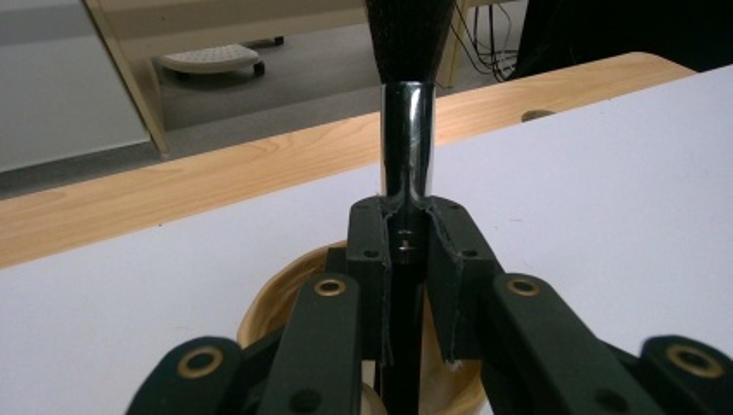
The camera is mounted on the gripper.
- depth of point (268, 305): 0.098 m.
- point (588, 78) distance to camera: 0.430 m.
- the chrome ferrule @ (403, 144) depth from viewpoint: 0.090 m.
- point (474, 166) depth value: 0.284 m.
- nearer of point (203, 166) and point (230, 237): Point (230, 237).
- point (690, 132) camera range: 0.318 m.
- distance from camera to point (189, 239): 0.232 m.
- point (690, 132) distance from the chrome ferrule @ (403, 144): 0.355 m.
